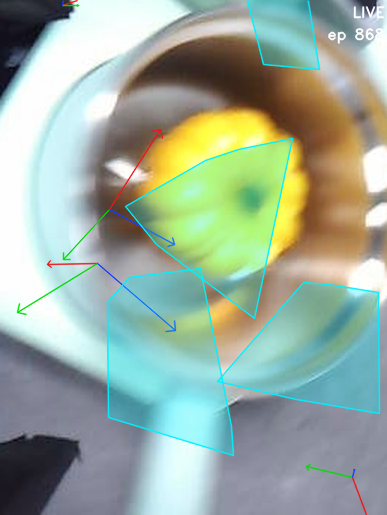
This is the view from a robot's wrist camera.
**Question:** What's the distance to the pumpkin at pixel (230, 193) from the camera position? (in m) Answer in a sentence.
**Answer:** The range from the camera to the pumpkin at pixel (230, 193) is 0.299 m.

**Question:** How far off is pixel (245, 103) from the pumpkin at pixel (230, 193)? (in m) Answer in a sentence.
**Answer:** The estimated distance from pixel (245, 103) to the pumpkin at pixel (230, 193) is 0.050 m.

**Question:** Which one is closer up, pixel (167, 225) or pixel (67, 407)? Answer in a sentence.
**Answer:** Looking at pixel (167, 225) and pixel (67, 407), the camera sits closer to pixel (167, 225).

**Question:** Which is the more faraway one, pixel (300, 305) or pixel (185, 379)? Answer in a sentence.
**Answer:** Of pixel (300, 305) and pixel (185, 379), the one farther from the camera is pixel (300, 305).

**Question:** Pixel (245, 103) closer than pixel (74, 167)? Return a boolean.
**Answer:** False

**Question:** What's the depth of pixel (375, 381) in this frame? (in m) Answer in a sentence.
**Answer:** Measured from the camera, pixel (375, 381) is 0.482 m away.

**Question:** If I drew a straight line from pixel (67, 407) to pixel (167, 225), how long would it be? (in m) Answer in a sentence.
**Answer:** Pixel (67, 407) and pixel (167, 225) sit about 0.144 m from each other.

